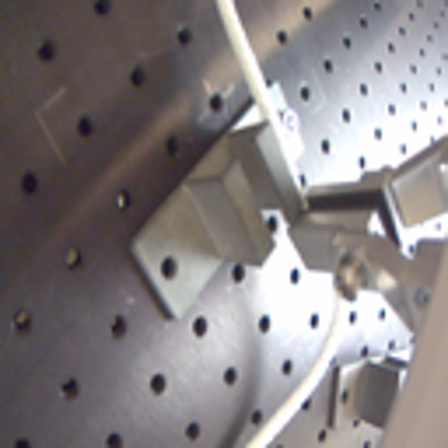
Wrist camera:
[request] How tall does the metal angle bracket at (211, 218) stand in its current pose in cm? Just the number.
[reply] 2.8
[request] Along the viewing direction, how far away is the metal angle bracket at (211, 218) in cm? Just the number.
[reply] 13.9
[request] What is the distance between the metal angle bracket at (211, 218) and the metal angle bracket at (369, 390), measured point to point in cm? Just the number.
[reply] 14.3
